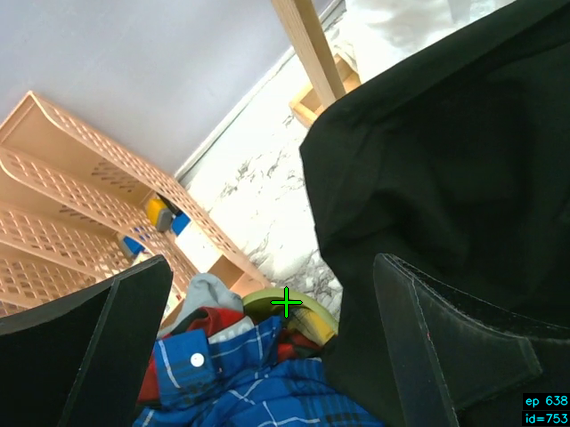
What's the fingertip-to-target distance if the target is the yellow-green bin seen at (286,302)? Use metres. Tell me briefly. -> Roughly 0.23 m.
